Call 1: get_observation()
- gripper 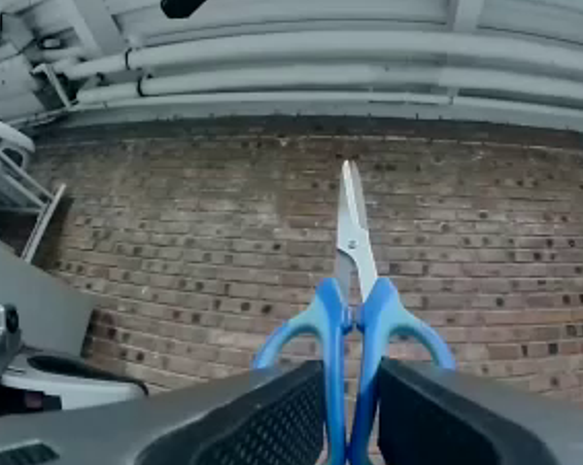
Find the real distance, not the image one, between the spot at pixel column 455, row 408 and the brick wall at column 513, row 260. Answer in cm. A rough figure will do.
126

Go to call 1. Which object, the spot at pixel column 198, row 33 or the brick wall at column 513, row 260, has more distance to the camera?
spot at pixel column 198, row 33

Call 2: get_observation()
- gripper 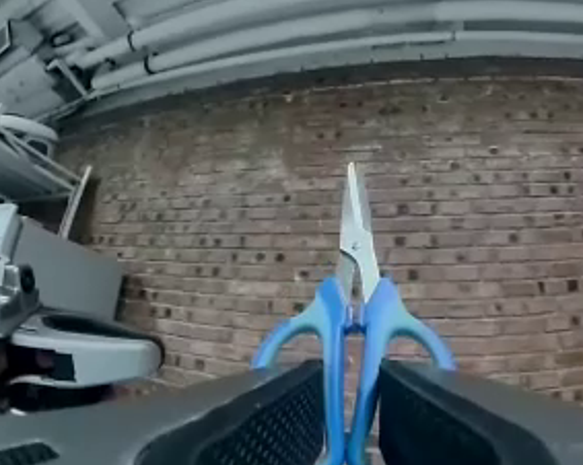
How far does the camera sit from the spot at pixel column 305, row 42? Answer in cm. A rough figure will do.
134

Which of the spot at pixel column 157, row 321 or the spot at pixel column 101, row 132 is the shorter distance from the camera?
spot at pixel column 157, row 321

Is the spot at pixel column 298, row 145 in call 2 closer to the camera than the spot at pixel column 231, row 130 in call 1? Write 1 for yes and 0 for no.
1

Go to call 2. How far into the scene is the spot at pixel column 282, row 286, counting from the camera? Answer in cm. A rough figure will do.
115

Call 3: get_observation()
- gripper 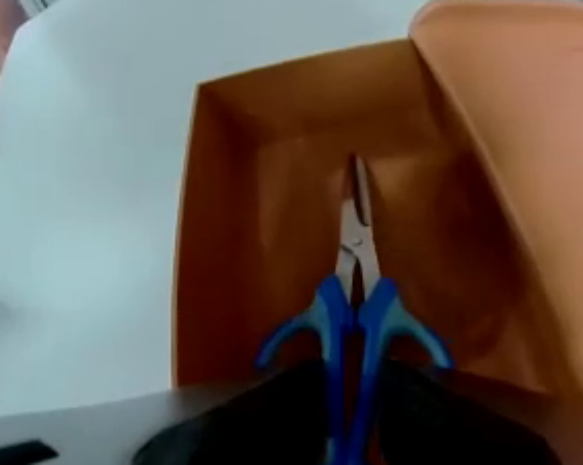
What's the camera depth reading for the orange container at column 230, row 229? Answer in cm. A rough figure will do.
17

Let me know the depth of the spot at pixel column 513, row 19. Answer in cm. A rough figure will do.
11

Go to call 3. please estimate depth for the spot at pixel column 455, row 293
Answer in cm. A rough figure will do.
14

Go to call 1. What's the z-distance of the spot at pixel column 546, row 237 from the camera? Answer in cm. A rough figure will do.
103

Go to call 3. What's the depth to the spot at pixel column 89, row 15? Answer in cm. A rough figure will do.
44

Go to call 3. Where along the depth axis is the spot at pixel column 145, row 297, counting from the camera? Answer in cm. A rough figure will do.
18

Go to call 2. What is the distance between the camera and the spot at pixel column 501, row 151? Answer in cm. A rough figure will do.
102

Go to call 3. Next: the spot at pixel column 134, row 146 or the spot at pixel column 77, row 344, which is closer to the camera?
spot at pixel column 77, row 344

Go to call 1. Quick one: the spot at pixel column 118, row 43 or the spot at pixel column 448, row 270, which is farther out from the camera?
spot at pixel column 118, row 43

